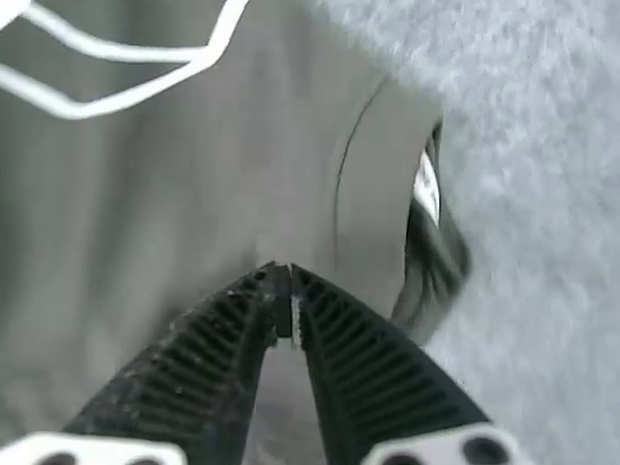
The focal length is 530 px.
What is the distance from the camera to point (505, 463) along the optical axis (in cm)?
7.6

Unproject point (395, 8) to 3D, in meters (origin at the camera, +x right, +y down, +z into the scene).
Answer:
(0.027, -0.071, 0.165)

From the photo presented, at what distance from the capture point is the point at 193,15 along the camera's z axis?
0.503 feet

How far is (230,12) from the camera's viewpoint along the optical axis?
0.154 m

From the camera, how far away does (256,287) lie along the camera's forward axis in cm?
12.6

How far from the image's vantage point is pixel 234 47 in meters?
0.156

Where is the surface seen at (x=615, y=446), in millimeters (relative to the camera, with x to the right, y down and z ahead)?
(123, 86, 216)

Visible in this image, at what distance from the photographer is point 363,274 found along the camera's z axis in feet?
0.571

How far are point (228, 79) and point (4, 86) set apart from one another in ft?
0.210

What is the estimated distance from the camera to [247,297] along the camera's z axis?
4.80 inches

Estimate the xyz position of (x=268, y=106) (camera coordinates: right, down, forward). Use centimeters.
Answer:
(-1.3, -3.8, 16.1)

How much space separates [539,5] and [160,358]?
0.156 m

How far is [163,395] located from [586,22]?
170 millimetres

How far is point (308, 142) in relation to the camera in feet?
0.540

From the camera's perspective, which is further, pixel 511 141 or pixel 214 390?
pixel 511 141

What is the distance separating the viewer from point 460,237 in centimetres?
18.7

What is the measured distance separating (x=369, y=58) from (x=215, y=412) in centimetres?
12.0

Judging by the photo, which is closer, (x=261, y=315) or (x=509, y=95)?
(x=261, y=315)

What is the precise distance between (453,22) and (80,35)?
0.113m

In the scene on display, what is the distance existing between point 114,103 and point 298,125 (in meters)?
0.055

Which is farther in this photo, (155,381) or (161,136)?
(161,136)
